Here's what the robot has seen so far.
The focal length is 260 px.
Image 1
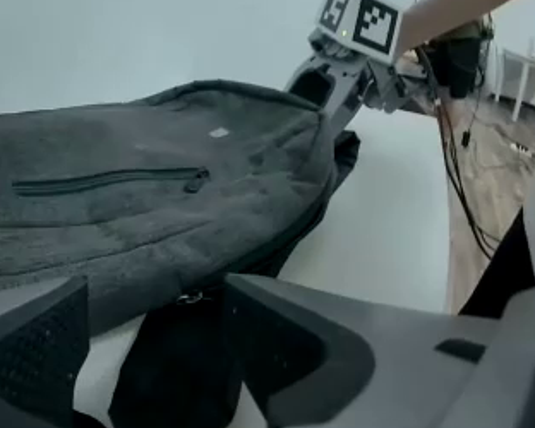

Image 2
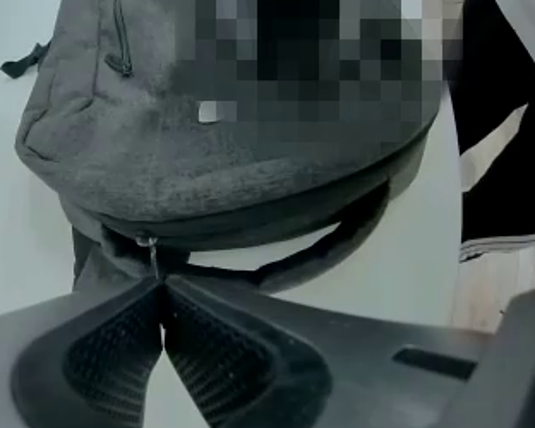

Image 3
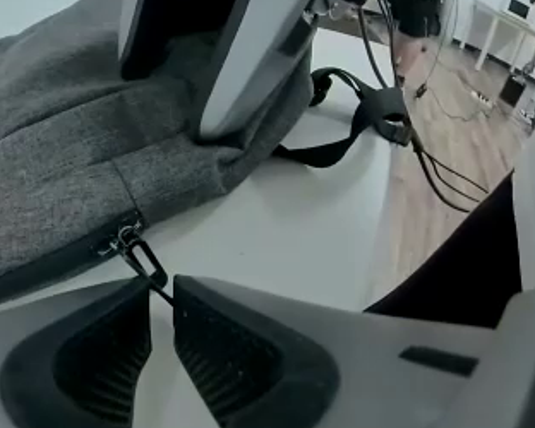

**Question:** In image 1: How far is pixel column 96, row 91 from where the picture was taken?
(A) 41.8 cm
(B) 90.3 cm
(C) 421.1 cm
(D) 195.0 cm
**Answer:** A

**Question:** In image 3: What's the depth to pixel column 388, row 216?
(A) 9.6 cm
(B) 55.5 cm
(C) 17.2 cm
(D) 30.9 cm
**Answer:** C

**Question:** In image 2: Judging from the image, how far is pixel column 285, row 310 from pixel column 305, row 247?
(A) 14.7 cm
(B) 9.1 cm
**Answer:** B

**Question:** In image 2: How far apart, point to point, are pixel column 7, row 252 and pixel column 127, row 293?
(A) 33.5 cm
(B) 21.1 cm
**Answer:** B

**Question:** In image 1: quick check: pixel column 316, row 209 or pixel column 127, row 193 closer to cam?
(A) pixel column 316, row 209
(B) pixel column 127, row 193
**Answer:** B

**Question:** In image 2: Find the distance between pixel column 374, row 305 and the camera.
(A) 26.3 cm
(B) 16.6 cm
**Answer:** B

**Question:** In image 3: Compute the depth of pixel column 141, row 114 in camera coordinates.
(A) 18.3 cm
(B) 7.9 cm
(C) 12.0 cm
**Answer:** C

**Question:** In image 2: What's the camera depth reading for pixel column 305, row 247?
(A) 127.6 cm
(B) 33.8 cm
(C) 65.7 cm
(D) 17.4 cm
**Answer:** D

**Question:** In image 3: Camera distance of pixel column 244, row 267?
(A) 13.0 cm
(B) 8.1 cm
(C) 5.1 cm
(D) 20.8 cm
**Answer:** A

